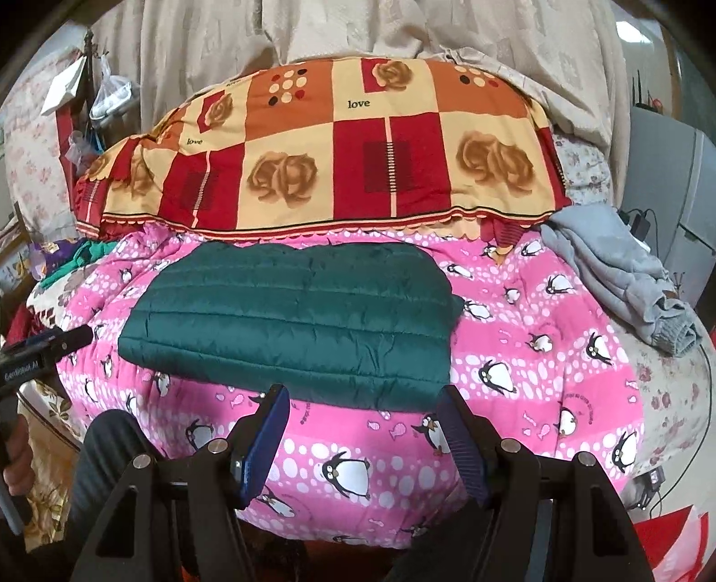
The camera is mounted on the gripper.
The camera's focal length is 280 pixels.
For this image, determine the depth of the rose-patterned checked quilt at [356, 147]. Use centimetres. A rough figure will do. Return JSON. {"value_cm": 63}
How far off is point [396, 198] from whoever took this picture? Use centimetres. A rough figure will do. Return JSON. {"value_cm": 62}
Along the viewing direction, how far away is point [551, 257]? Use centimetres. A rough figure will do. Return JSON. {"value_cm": 43}
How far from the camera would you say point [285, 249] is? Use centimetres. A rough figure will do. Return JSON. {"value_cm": 41}
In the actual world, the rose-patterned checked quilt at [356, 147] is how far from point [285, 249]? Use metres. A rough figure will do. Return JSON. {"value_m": 0.38}
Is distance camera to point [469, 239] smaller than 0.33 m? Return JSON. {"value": false}
